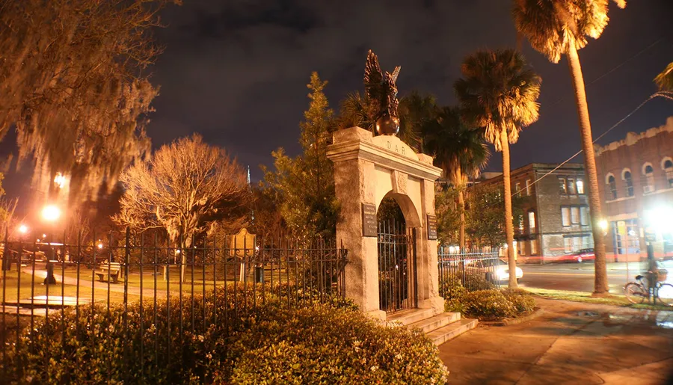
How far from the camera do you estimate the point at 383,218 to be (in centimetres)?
1145

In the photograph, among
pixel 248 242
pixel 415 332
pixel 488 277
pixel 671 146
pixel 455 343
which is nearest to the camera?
pixel 415 332

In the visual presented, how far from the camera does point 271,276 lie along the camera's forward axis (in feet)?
21.2

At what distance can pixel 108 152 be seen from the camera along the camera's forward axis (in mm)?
10945

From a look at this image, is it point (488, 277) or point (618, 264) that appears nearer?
point (488, 277)

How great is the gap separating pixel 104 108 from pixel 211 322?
6.08 m

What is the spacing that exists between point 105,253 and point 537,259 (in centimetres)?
4846

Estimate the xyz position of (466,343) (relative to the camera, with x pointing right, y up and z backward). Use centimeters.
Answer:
(252, -291, -870)

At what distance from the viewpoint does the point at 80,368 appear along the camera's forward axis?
14.7 ft

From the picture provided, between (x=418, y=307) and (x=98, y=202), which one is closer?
(x=418, y=307)

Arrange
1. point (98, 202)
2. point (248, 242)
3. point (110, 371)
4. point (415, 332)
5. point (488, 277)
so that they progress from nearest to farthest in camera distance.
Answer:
point (110, 371)
point (415, 332)
point (488, 277)
point (248, 242)
point (98, 202)

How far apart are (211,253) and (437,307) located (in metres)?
5.73

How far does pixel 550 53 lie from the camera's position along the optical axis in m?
17.2

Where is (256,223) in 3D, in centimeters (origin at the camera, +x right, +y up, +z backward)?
(-587, -224, -3294)

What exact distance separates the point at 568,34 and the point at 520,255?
4004 cm

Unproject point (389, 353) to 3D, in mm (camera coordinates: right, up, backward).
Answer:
(612, -1874, -5234)

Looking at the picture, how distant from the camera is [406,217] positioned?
10.3 m

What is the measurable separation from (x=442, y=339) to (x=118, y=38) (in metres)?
9.00

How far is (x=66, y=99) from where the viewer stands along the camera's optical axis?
9227 mm

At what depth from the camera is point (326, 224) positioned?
8.71 metres

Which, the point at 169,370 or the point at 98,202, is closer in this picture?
the point at 169,370

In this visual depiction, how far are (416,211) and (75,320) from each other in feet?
23.0

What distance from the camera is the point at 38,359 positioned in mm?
4547
